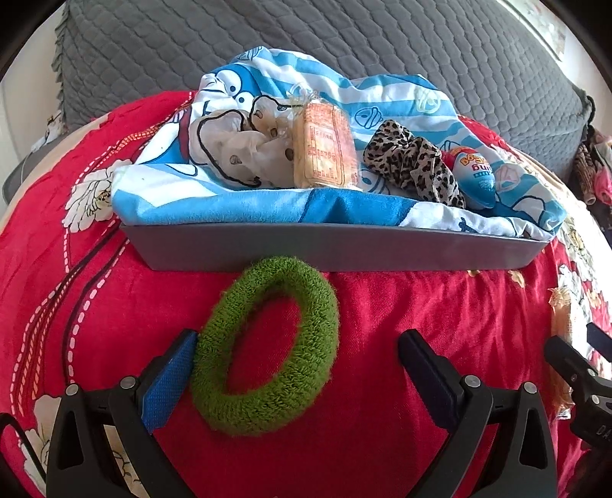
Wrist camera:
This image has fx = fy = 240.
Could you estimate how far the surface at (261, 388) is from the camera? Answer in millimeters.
82 mm
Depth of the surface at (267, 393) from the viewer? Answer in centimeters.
7.8 cm
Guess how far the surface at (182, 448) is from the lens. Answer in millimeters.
71 mm
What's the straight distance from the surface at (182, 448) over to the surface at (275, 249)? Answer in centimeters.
10.6 cm
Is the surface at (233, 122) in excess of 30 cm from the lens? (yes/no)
no
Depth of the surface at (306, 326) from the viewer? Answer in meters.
0.094 m
